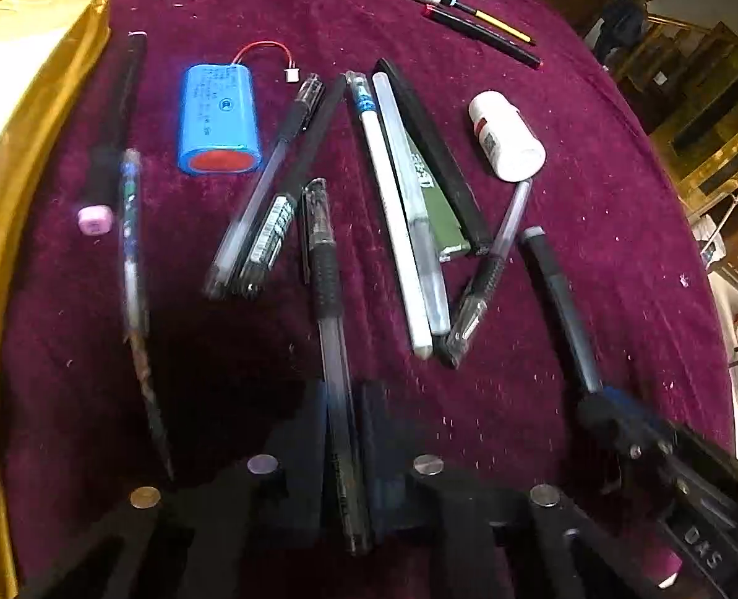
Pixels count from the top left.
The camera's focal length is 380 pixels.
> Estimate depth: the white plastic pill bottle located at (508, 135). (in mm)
195 mm
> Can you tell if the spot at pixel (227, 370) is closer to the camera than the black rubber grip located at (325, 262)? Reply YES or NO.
YES
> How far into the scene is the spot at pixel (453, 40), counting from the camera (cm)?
29.4 cm
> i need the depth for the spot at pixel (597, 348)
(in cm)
19.3 cm
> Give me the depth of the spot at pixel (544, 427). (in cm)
16.0 cm
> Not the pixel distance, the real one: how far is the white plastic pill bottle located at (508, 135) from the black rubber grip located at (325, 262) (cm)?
13.7 cm
